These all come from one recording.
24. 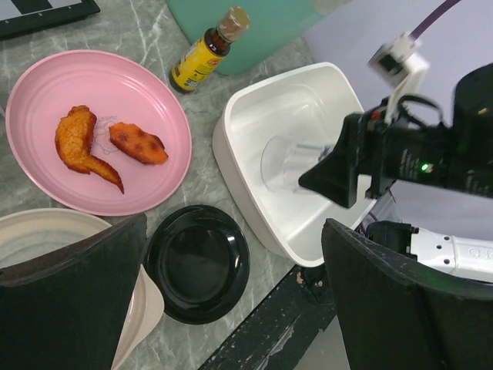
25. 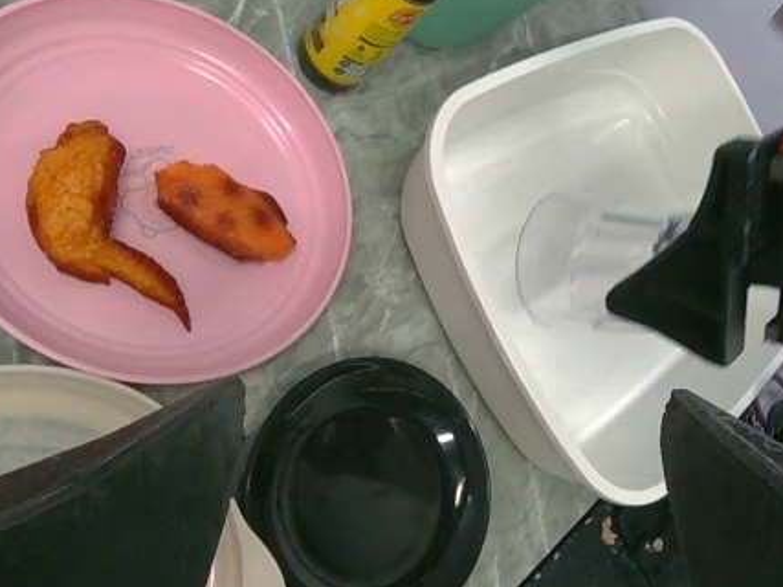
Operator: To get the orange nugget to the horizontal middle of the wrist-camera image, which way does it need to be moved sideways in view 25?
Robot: Right
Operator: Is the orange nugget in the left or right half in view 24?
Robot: Left
